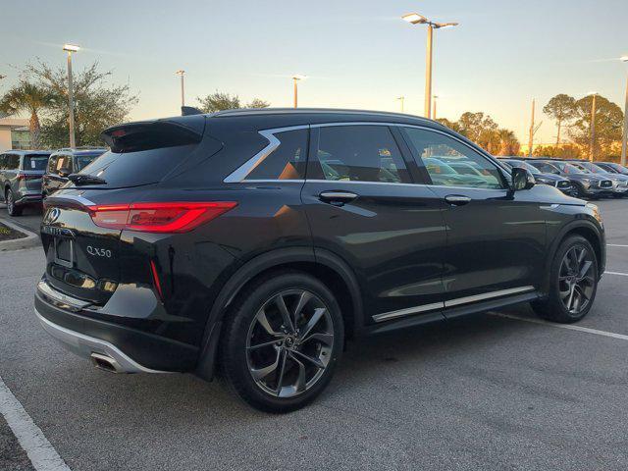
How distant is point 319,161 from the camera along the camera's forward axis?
3.60 meters

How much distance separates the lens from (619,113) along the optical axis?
2985 inches

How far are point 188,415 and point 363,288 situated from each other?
1248 millimetres

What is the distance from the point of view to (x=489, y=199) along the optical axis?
4.38 metres

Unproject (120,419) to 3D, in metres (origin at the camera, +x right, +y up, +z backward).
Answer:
(-1.08, -1.03, -3.32)

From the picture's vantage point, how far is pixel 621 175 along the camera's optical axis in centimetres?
2503

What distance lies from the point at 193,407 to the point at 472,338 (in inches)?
93.3

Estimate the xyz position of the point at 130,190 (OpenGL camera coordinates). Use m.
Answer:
(-0.96, 0.23, -3.12)

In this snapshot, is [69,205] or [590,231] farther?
[590,231]

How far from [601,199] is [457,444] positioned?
23.5 metres

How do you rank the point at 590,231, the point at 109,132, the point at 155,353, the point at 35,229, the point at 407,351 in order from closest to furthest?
the point at 155,353, the point at 109,132, the point at 407,351, the point at 590,231, the point at 35,229

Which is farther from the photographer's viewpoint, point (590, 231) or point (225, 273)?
point (590, 231)

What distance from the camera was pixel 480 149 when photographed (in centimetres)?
459

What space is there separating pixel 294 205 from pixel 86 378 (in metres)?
1.90

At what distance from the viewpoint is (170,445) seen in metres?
3.00

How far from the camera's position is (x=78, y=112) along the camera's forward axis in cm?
3538

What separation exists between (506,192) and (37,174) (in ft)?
44.8

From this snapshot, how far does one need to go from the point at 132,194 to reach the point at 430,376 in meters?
2.22

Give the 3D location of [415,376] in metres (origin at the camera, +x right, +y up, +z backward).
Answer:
(0.67, -0.93, -3.94)

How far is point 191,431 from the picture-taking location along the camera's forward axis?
3168mm

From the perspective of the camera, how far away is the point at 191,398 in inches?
142

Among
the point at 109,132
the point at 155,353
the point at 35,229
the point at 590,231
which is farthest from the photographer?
the point at 35,229

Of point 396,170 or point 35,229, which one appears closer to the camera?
point 396,170
